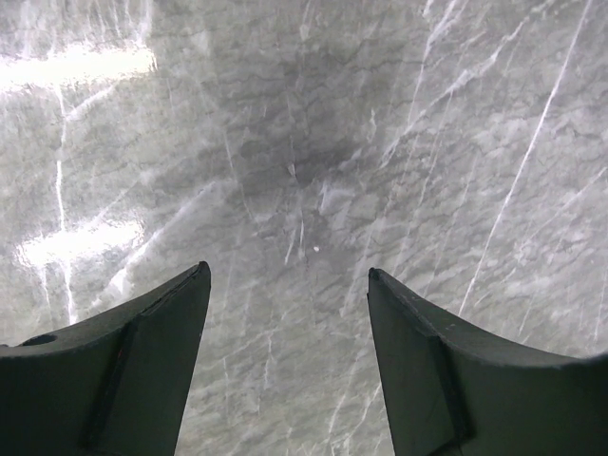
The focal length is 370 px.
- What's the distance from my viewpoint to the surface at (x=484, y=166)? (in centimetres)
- 26.1 centimetres
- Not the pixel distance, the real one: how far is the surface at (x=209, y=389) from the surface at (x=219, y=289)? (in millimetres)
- 81 millimetres
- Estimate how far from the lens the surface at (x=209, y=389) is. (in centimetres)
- 26.3 centimetres
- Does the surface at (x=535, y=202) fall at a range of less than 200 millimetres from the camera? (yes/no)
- No
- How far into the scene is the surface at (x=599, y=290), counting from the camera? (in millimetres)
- 348 millimetres
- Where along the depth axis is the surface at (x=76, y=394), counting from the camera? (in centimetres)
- 6.4 centimetres
